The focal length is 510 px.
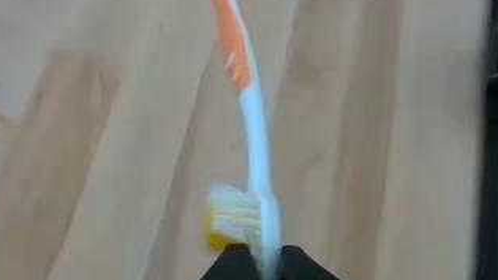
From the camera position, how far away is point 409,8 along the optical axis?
14.89 inches

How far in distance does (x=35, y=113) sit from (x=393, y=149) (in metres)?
0.215

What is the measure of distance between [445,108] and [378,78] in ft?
0.165

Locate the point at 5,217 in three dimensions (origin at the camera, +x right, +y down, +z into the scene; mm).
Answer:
(-123, 39, 248)

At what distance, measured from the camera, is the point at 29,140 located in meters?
0.266

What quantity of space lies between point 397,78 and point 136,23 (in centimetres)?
17.4

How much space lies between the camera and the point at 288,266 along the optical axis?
9.4cm

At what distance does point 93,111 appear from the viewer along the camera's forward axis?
282 millimetres

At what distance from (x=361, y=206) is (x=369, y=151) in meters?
0.037

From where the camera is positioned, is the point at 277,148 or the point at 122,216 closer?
the point at 122,216

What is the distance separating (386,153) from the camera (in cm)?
32.8

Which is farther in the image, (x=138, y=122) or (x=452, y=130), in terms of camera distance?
(x=452, y=130)

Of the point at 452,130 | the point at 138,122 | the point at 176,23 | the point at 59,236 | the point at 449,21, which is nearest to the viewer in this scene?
the point at 59,236

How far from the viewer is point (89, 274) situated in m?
0.249

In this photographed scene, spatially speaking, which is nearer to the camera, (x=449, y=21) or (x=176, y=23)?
(x=176, y=23)

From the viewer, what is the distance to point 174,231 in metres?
0.271

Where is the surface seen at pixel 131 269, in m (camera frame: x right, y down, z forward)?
(-0.061, 0.067, 0.256)

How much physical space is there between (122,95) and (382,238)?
0.172 meters

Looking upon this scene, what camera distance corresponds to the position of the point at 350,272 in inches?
11.44

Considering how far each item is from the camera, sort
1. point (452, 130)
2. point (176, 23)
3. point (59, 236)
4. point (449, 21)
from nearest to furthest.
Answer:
point (59, 236), point (176, 23), point (452, 130), point (449, 21)

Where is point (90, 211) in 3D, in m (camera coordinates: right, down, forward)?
(-0.083, 0.037, 0.262)

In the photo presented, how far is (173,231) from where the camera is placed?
10.64 inches

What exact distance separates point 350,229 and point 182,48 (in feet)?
0.484
